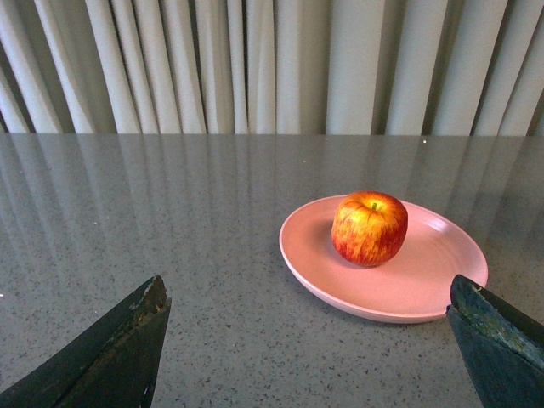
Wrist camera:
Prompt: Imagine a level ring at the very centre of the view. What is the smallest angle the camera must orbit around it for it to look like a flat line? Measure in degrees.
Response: 29 deg.

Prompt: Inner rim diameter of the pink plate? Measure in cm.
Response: 18.4 cm.

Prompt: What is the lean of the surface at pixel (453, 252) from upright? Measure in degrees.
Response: 51 deg.

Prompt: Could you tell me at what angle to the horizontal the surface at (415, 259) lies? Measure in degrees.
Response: 4 deg.

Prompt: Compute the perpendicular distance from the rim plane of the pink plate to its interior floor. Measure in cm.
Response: 2.5 cm.

